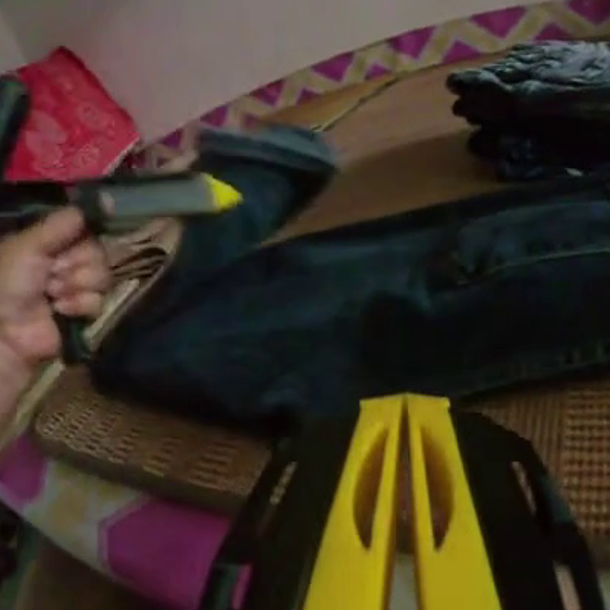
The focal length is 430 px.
More than 300 centimetres between the camera and pixel (453, 29)? Answer yes or no.
No.
i need the depth for pixel (379, 52)
About 225 centimetres.
Tell me the distance from the camera to pixel (142, 121).
About 339 centimetres.
What's the depth of pixel (350, 28) in this frame?
About 232 centimetres.
From the camera's point of view, is pixel (337, 20) or pixel (318, 216) farther away?
Pixel (337, 20).
Need depth of pixel (222, 80) from the camera.
About 291 centimetres.
Please estimate how far pixel (318, 216) lies from pixel (142, 121).
About 326 centimetres.
